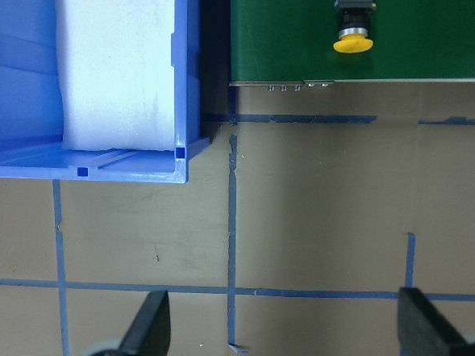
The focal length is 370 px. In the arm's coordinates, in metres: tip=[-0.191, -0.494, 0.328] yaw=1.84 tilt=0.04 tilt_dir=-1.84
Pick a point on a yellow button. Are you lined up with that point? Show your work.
Yellow button: pixel (354, 43)
Spot straight below the gripper: (271, 183)
Gap right in the image ≈ 0.085 m
Gap up in the image ≈ 0.156 m
Image right, in the arm's axes = (cos(yaw), sin(yaw)) = (cos(1.84), sin(1.84)) = (-0.266, 0.964)
Image up, in the arm's axes = (-sin(yaw), cos(yaw)) = (-0.964, -0.266)
Move = gap right · image right + gap up · image up = 0.085 · (-0.266, 0.964) + 0.156 · (-0.964, -0.266) = (-0.173, 0.040) m
New position = tip + move = (-0.191, -0.494) + (-0.173, 0.040) = (-0.364, -0.454) m
Distance to move = √((-0.173)² + 0.040²) = 0.178 m
Lined up (within 0.02 m)? 0.178 ≥ 0.02, so no
